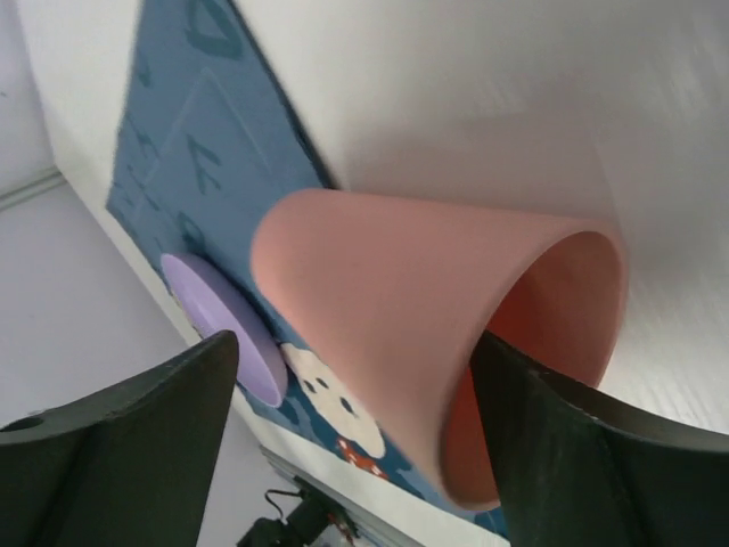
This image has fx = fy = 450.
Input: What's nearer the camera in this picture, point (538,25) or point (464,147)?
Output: Point (538,25).
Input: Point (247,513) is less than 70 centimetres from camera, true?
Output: No.
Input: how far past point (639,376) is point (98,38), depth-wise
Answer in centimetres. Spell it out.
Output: Eighteen centimetres.
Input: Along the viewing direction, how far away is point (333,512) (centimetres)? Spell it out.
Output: Seventy-three centimetres.
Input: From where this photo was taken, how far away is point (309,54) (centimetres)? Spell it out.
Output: Eighteen centimetres.
